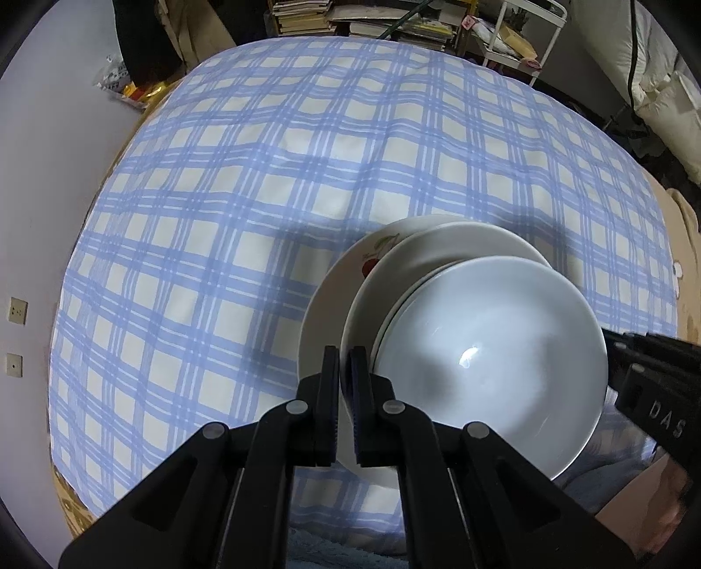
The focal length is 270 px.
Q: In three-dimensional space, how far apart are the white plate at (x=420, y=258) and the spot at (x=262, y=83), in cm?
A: 30.7 cm
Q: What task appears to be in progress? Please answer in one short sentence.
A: The gripper appears to be handling a stack of dishes on a table.
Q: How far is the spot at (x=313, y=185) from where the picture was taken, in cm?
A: 21.3 cm
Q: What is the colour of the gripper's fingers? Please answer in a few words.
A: They are black.
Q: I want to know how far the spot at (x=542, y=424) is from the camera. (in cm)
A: 10.6 cm
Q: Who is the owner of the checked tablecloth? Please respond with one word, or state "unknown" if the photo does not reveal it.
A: Unknown
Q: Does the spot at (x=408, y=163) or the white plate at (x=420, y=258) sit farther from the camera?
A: The spot at (x=408, y=163)
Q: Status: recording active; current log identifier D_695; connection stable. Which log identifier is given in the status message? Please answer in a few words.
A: D_695
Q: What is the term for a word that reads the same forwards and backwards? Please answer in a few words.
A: A palindrome
